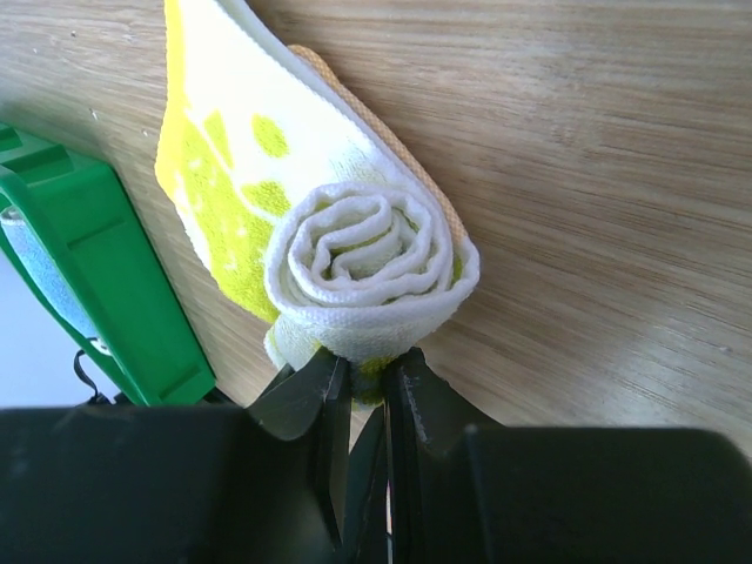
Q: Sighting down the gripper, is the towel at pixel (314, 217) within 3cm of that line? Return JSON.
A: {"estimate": false}
